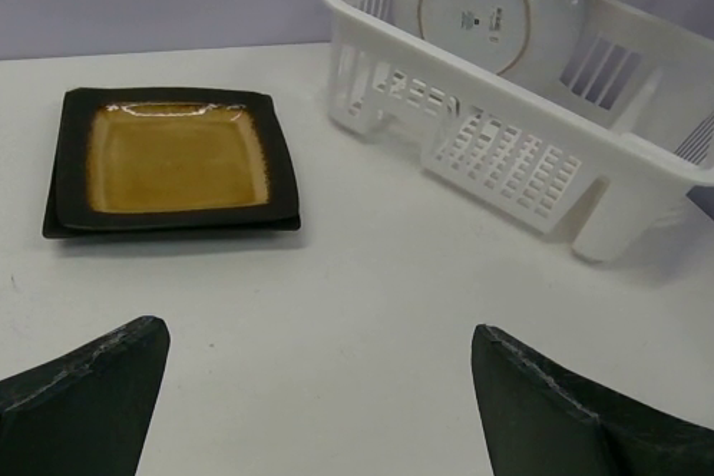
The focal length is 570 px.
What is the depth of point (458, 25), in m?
0.616
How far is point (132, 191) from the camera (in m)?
0.483
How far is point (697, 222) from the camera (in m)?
0.647
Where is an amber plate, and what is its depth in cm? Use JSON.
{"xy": [148, 158], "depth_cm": 51.7}
